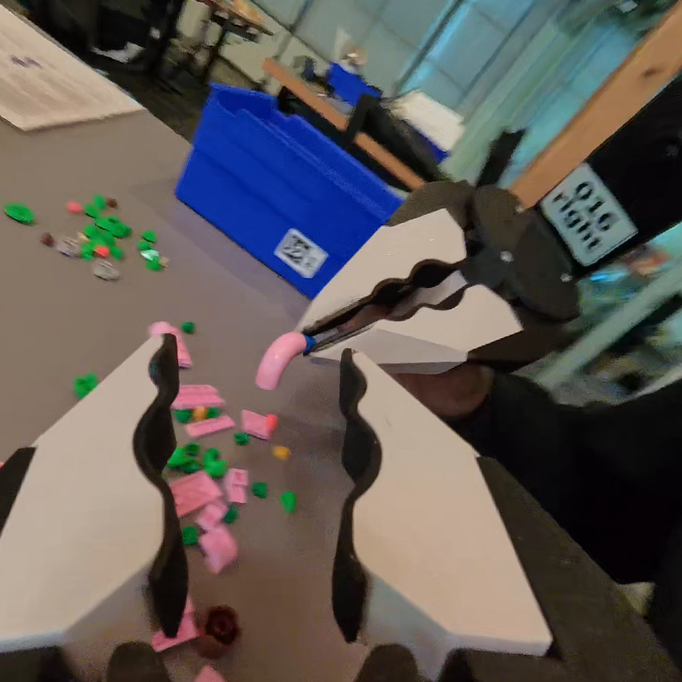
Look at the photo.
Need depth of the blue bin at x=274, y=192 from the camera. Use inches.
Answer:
Approximately 18.1 inches
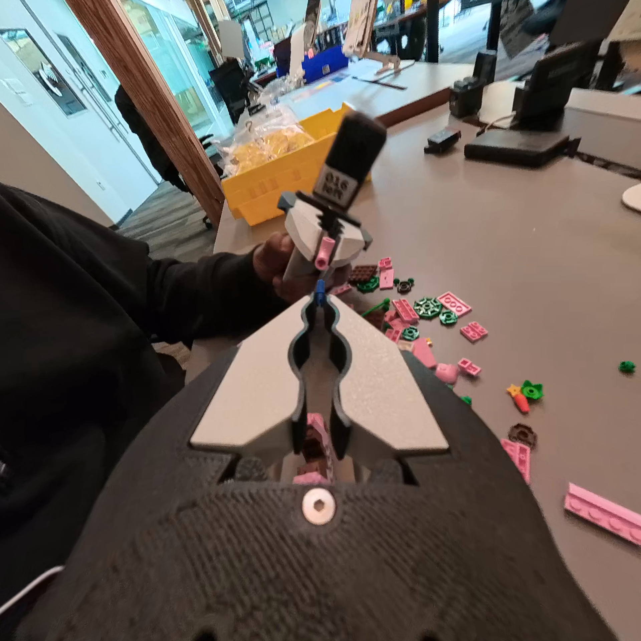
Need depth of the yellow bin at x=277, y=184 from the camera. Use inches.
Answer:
Approximately 19.9 inches
